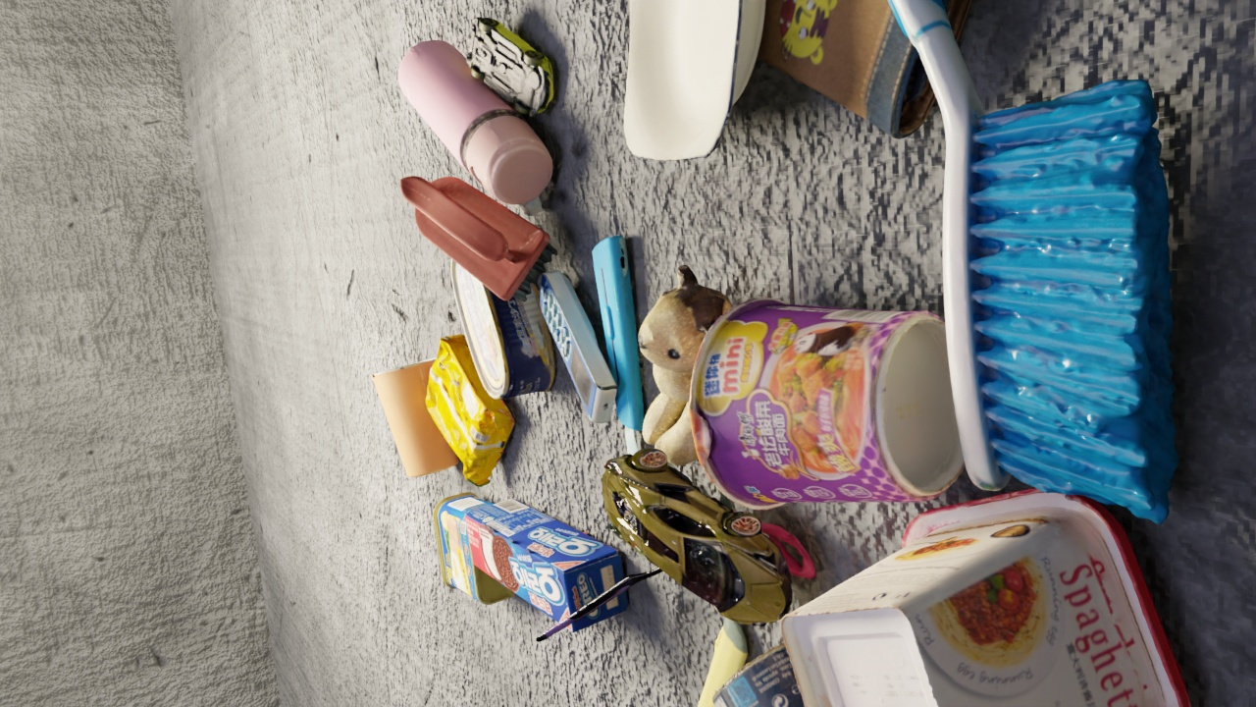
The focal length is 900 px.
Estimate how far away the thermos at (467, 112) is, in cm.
77.6
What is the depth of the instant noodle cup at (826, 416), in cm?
43.2
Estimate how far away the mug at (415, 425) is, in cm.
100.8
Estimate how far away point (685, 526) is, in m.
0.55
